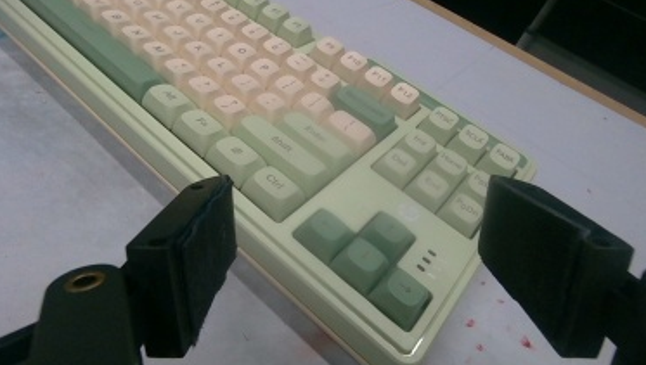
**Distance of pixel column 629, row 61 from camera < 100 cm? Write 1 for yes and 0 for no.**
0

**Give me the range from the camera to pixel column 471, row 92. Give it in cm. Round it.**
32 cm

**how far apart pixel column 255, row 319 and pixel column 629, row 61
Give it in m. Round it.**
1.67 m

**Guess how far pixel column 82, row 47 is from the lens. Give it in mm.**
199 mm

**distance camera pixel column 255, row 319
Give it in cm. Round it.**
15 cm

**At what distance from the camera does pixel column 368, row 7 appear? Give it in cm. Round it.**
40 cm

